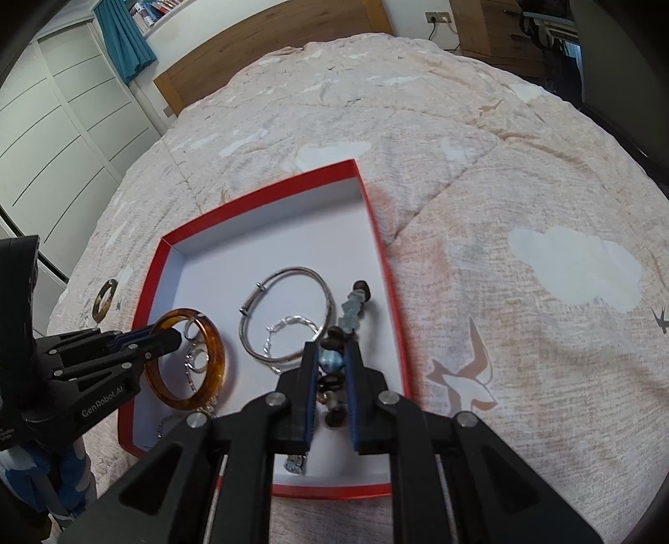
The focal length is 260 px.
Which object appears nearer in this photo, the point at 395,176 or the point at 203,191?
the point at 395,176

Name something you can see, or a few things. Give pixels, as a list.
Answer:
- large silver bangle (288,272)
- white wardrobe (62,125)
- dark beaded bracelet (361,288)
- wooden headboard (267,42)
- twisted silver bracelet (292,322)

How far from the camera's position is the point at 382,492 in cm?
7.4

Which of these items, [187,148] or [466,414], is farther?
[187,148]

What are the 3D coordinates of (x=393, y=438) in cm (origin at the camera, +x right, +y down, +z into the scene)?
(1.8, 4.5, 6.3)

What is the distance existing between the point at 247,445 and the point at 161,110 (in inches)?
89.02

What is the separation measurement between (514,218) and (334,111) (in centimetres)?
35.6

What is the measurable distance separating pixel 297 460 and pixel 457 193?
20.7 centimetres

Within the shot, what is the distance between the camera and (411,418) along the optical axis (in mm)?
66

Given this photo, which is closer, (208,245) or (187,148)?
(208,245)

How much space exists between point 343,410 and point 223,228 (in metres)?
0.184

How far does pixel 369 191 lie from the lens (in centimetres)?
20.0

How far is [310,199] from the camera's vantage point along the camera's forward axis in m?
0.201

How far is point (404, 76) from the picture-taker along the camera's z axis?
40.3 cm

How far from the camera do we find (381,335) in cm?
14.0

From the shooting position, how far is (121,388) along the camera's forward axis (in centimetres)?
9.2

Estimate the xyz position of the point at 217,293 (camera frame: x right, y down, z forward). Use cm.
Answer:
(-9.5, 0.9, 20.0)

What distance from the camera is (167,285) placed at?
216 millimetres
